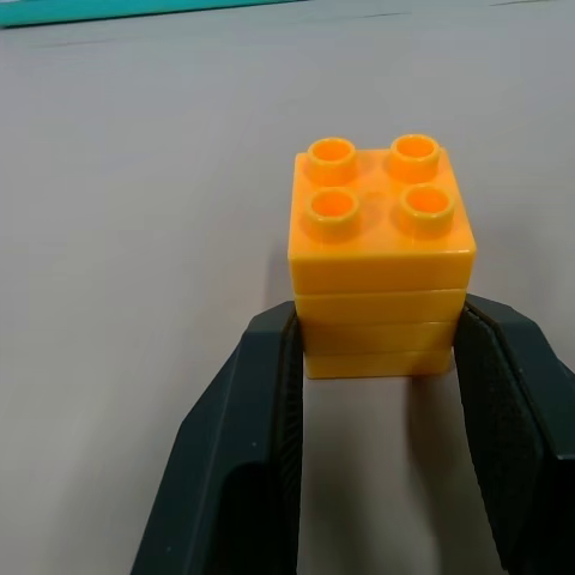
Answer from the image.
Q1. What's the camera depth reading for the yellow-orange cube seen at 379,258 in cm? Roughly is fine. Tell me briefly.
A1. 8 cm.

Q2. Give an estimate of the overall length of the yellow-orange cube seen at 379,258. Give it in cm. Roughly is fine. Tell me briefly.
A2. Roughly 5 cm at its longest.

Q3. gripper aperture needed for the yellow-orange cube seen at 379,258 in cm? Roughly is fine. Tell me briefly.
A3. Around 3 cm across.

